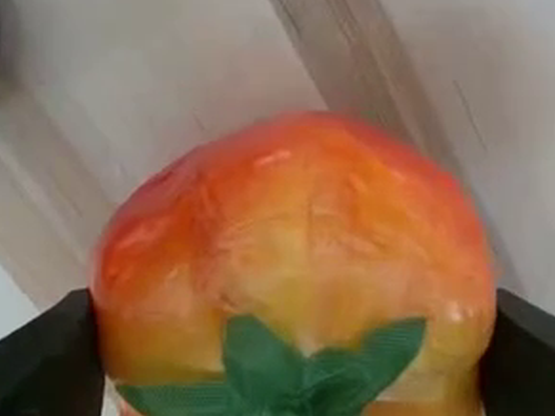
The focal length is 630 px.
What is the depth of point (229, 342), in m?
0.085
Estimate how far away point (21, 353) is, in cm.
7.8
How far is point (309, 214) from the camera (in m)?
0.086
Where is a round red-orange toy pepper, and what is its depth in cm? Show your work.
Pixel: (292, 256)
Opposite edges: (110, 377), (494, 293)
Span in pixels = √((494 − 110)² + (377 − 293)²) = 393 px
Actual span ≈ 5.7 cm
Depth = focal length × actual span / span in pixels = 630 × 5.7 / 393 = 9.1 cm
